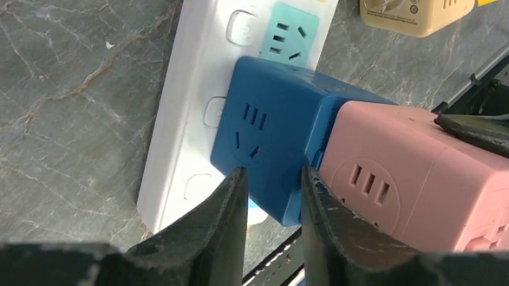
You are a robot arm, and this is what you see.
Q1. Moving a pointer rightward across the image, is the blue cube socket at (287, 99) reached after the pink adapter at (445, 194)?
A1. No

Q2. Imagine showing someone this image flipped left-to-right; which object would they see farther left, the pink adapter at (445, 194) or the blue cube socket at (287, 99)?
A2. The pink adapter

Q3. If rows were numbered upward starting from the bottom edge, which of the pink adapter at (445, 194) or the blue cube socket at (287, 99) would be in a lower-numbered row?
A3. The pink adapter

